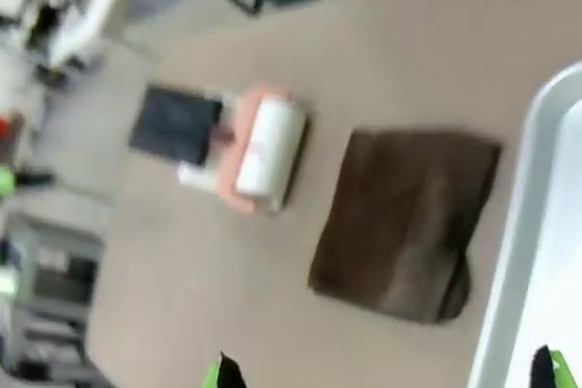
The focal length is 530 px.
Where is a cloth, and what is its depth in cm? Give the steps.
Pixel: (412, 189)
Opposite edges: (382, 311), (427, 131)
Size in pixels = √((427 − 382)² + (311 − 131)²) = 186 px
Physical size ≈ 15.7 cm
Depth = focal length × physical size ÷ size in pixels = 530 × 15.7 ÷ 186 = 44.7 cm
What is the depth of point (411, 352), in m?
0.417
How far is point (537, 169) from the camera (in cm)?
36.6
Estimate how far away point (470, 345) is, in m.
0.386
